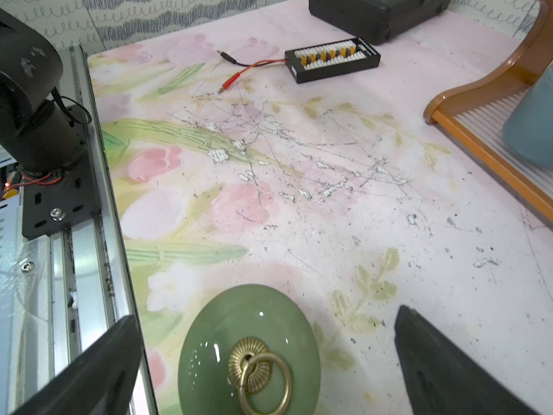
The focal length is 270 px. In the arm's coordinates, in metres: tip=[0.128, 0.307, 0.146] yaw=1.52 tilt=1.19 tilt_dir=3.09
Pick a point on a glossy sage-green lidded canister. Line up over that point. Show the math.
Glossy sage-green lidded canister: pixel (249, 351)
Going straight down, the gripper lands at: (267, 354)
Error right in the image ≈ -0.009 m
Error up in the image ≈ 0.002 m
Image right, in the arm's axes = (cos(yaw), sin(yaw)) = (cos(1.52), sin(1.52)) = (0.051, 0.999)
Image up, in the arm's axes = (-sin(yaw), cos(yaw)) = (-0.999, 0.051)
Move = error right × image right + error up × image up = -0.009 × (0.051, 0.999) + 0.002 × (-0.999, 0.051) = (-0.002, -0.009) m
New position = tip + move = (0.128, 0.307) + (-0.002, -0.009) = (0.126, 0.298) m
Length of the move = √((-0.002)² + (-0.009)²) = 0.009 m
Lined up before moving (within 0.02 m)? 0.009 < 0.02, so yes
